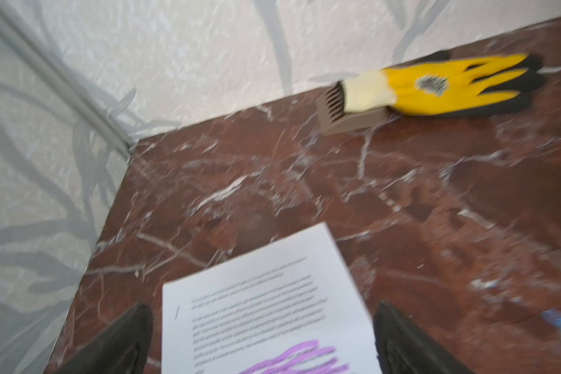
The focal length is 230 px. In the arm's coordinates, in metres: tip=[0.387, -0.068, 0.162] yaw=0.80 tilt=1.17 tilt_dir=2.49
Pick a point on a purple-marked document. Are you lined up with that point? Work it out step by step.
Purple-marked document: at (267, 323)
Where the gripper would land if lowered vertically: (306, 350)
Offset right in the picture ~ -0.036 m
Offset up in the picture ~ 0.023 m
Picture right, in the arm's axes = (cos(yaw), sin(yaw)) = (cos(0.80), sin(0.80)) = (0.697, 0.717)
Picture up, in the arm's axes = (-sin(yaw), cos(yaw)) = (-0.717, 0.697)
Move = offset right * picture right + offset up * picture up = -0.036 * (0.697, 0.717) + 0.023 * (-0.717, 0.697) = (-0.042, -0.010) m
New position = tip + move = (0.387, -0.068) + (-0.042, -0.010) = (0.345, -0.078) m
Distance to move = sqrt((-0.042)**2 + (-0.010)**2) = 0.043 m
Lined up (within 0.02 m)? 0.043 >= 0.02, so no
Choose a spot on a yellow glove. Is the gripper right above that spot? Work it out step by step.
Yellow glove: at (483, 86)
Where the gripper would land if lowered vertically: (306, 350)
Offset right in the picture ~ 0.265 m
Offset up in the picture ~ 0.254 m
Picture right, in the arm's axes = (cos(yaw), sin(yaw)) = (cos(0.80), sin(0.80)) = (0.697, 0.717)
Picture up, in the arm's axes = (-sin(yaw), cos(yaw)) = (-0.717, 0.697)
Move = offset right * picture right + offset up * picture up = 0.265 * (0.697, 0.717) + 0.254 * (-0.717, 0.697) = (0.003, 0.367) m
New position = tip + move = (0.387, -0.068) + (0.003, 0.367) = (0.390, 0.299) m
Distance to move = sqrt(0.003**2 + 0.367**2) = 0.367 m
Lined up (within 0.02 m)? 0.367 >= 0.02, so no
